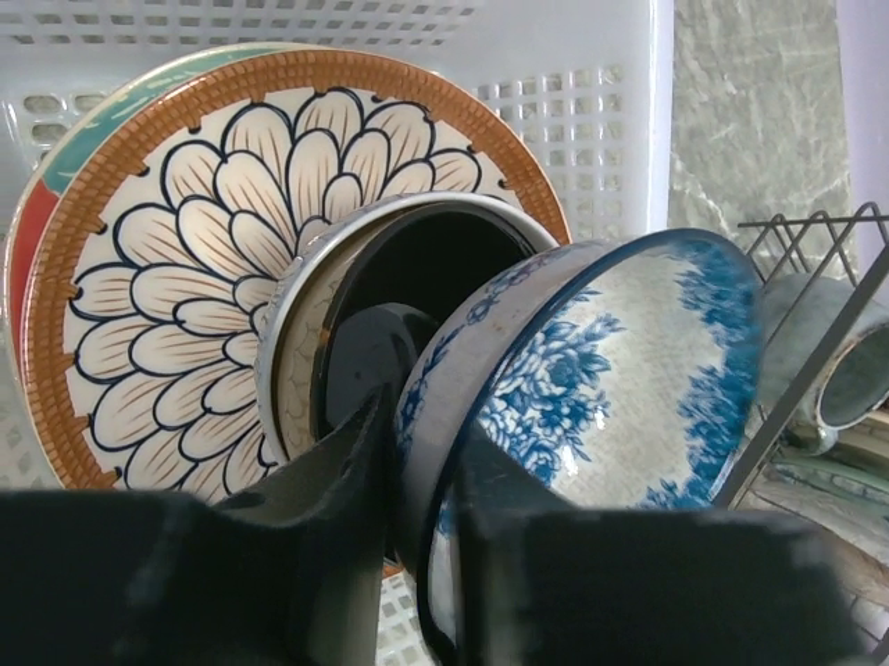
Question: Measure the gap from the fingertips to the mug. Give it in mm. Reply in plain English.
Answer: Estimated at 353 millimeters.

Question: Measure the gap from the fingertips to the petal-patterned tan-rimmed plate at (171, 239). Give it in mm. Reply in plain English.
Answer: Estimated at 104 millimeters.

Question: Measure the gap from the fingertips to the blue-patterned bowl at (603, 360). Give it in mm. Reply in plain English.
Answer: Estimated at 61 millimeters.

